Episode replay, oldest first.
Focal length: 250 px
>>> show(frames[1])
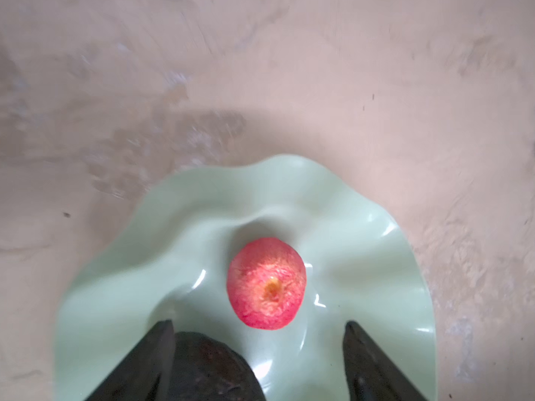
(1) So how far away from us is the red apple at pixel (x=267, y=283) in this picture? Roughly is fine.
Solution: That's 157 millimeters.
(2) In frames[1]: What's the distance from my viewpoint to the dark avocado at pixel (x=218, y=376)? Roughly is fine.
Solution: Approximately 145 millimeters.
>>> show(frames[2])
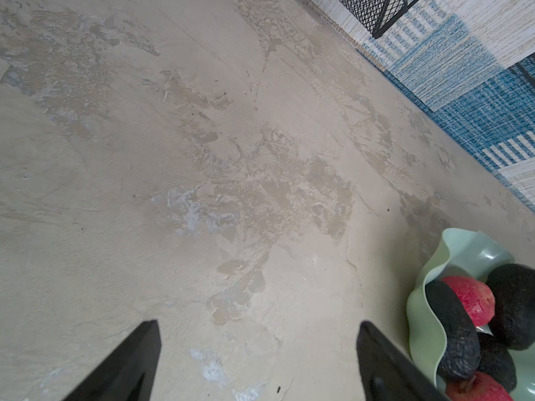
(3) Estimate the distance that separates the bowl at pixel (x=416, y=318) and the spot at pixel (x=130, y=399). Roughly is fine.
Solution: Looks like 286 millimeters.
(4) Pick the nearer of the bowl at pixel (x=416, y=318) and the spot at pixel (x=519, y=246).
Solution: Pretty sure it's the bowl at pixel (x=416, y=318).
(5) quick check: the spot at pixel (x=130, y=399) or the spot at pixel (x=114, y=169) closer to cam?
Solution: The spot at pixel (x=130, y=399), by the look of it.
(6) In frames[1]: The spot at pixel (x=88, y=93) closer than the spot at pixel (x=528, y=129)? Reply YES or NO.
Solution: YES
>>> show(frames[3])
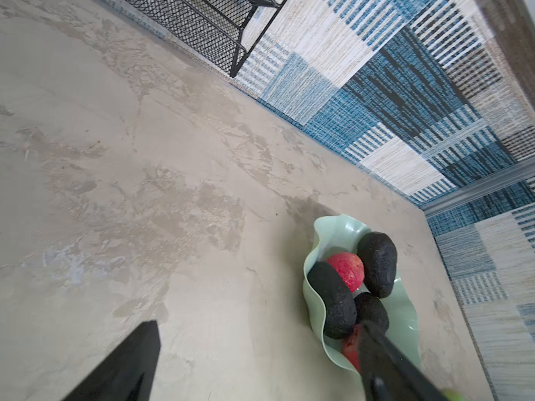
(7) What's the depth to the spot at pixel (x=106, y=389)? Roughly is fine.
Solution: Roughly 65 millimeters from the viewpoint.
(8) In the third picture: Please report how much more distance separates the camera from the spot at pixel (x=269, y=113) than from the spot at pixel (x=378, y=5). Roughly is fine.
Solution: Around 105 millimeters, I think.
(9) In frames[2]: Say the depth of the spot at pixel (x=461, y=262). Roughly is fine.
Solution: 342 millimeters, roughly.
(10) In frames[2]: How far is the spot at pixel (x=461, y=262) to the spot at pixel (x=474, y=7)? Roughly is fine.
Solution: Roughly 337 millimeters in a straight line.
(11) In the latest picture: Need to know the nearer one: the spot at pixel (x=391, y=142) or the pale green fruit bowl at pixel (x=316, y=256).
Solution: The pale green fruit bowl at pixel (x=316, y=256), I think.
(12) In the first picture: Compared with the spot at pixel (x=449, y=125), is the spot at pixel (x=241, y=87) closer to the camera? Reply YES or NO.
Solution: YES
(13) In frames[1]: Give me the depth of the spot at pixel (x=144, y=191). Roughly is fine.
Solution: I'd estimate 192 millimeters.
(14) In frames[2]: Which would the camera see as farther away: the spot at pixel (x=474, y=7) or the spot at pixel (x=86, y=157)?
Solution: The spot at pixel (x=474, y=7), it's more distant.
